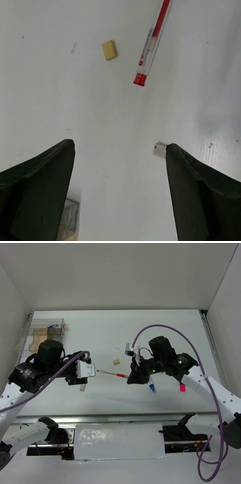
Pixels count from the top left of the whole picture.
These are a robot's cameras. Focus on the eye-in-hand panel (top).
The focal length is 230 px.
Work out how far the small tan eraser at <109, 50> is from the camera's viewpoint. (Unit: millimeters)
The depth is 441 mm.
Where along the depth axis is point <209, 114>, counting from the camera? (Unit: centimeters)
I'd estimate 36.6 cm.
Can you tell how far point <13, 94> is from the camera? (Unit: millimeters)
It's roughly 597 mm from the lens.
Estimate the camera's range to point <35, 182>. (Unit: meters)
Maybe 0.092 m.
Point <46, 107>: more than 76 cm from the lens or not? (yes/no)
No
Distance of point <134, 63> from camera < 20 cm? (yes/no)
No
